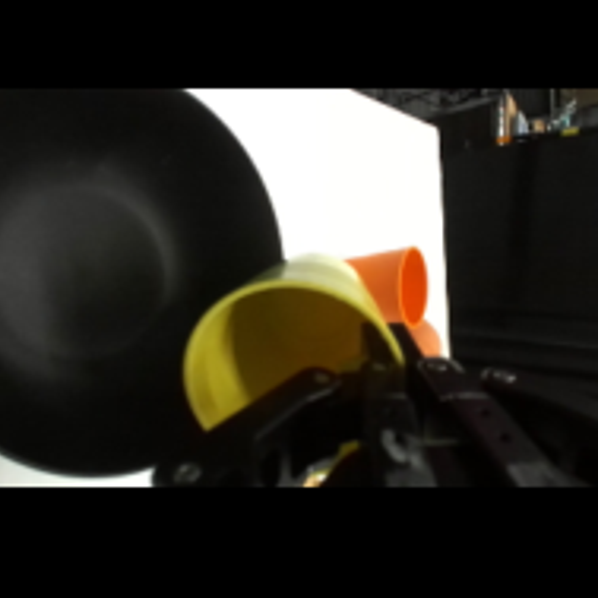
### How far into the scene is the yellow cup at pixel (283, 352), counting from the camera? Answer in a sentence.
The range from the camera to the yellow cup at pixel (283, 352) is 7.8 in.

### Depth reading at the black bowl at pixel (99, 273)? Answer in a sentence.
The distance between the lens and the black bowl at pixel (99, 273) is 8.4 in.

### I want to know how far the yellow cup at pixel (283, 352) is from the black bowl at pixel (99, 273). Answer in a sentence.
The actual distance between the yellow cup at pixel (283, 352) and the black bowl at pixel (99, 273) is close to 4.3 in.

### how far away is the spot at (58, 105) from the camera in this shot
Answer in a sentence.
The z-distance from the camera to the spot at (58, 105) is 6.5 in.

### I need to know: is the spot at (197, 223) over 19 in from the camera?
Nope.

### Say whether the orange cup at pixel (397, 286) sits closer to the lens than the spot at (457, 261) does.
Yep.

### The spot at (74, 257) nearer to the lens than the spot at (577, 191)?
Yep.

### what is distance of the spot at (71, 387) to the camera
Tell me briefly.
The spot at (71, 387) is at a depth of 7.6 in.

